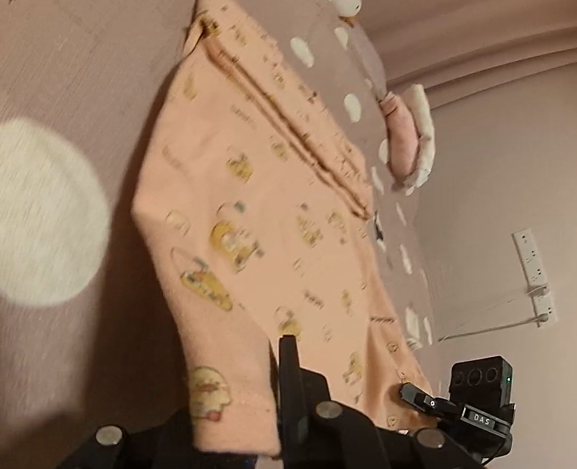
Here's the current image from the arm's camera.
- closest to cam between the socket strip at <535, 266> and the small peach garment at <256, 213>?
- The small peach garment
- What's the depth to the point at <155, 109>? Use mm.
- Approximately 168 millimetres
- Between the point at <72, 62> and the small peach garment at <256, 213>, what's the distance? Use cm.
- Approximately 15.3 centimetres
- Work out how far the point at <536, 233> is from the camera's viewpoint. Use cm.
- Approximately 107.6 centimetres
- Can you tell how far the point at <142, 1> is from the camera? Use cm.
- Approximately 18.8 centimetres
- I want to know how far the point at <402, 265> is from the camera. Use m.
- Approximately 0.649 metres
